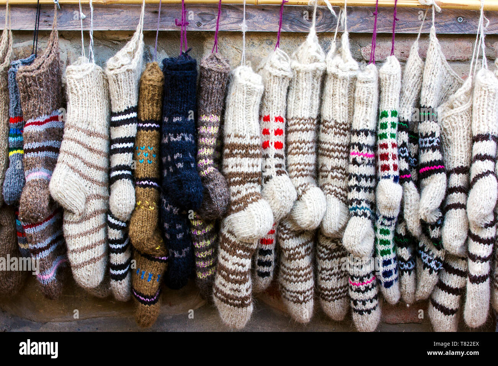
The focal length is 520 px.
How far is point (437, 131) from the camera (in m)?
0.861
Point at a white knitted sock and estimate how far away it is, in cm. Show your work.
Pixel: (84, 172)
Edge pixels: (84, 59), (84, 286)
Apparent span = 286 - 59 = 227 px
Physical span ≈ 36.1 cm
Distance = focal length * physical span / apparent span = 520 * 36.1 / 227 = 82.7 cm
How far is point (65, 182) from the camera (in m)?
0.797
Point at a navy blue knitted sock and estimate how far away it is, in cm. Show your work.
Pixel: (182, 131)
Edge pixels: (179, 56), (187, 225)
Apparent span = sqrt((187 - 179)^2 + (225 - 56)^2) = 169 px
Physical span ≈ 26.7 cm
Distance = focal length * physical span / apparent span = 520 * 26.7 / 169 = 82.2 cm
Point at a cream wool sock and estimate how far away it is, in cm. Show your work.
Pixel: (387, 179)
Edge pixels: (387, 301), (391, 56)
Apparent span = sqrt((391 - 387)^2 + (301 - 56)^2) = 245 px
Physical span ≈ 40.6 cm
Distance = focal length * physical span / apparent span = 520 * 40.6 / 245 = 86.2 cm
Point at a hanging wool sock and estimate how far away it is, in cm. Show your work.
Pixel: (41, 164)
Edge pixels: (48, 297), (56, 14)
Apparent span = sqrt((56 - 48)^2 + (297 - 14)^2) = 283 px
Physical span ≈ 44.7 cm
Distance = focal length * physical span / apparent span = 520 * 44.7 / 283 = 82.1 cm
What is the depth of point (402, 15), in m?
0.924
